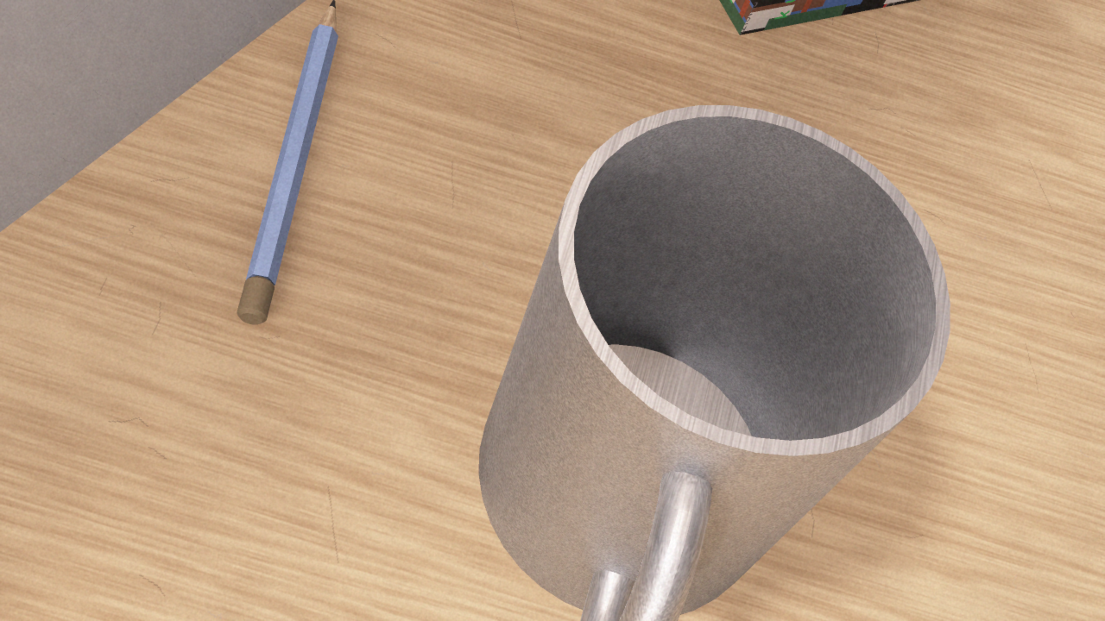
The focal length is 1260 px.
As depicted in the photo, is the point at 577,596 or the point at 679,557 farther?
the point at 577,596

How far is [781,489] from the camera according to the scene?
241 mm

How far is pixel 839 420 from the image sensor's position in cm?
28.8

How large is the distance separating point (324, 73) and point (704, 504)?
7.90 inches

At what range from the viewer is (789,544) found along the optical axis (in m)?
0.333

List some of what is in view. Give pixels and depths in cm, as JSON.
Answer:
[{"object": "pencil", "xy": [288, 172], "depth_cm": 35.2}]

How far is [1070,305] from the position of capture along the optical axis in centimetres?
39.3

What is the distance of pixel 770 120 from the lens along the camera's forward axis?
0.866ft

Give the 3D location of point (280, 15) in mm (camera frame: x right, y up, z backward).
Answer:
(-84, 91, -386)

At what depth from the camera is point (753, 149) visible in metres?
0.272

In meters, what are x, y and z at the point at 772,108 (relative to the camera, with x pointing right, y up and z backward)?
(0.072, 0.066, -0.410)

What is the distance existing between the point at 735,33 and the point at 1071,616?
211 millimetres

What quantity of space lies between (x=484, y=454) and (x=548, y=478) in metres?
0.047

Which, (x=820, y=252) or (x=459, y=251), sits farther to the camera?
(x=459, y=251)

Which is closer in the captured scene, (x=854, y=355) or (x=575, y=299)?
(x=575, y=299)

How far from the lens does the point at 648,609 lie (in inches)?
8.93

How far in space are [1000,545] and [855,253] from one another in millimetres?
118

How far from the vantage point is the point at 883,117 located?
0.417 meters
